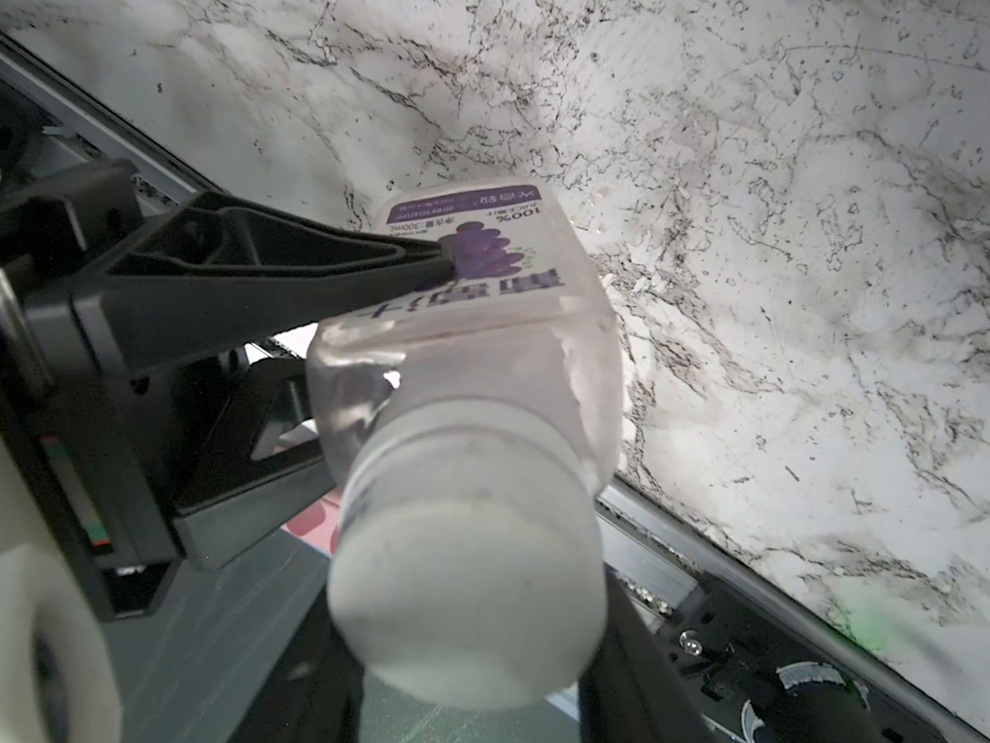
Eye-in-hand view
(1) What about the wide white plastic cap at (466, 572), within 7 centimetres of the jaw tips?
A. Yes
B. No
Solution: A.
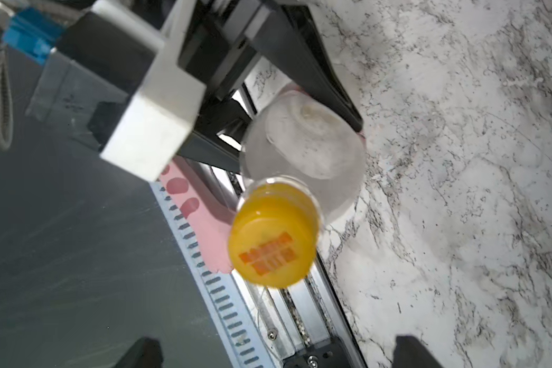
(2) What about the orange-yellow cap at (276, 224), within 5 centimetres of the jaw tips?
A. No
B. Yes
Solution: B.
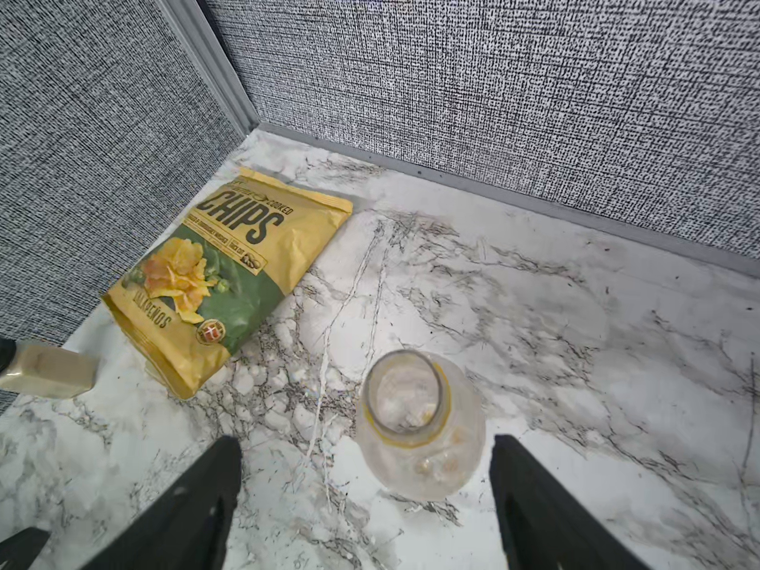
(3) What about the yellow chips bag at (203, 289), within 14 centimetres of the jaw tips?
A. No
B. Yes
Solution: A.
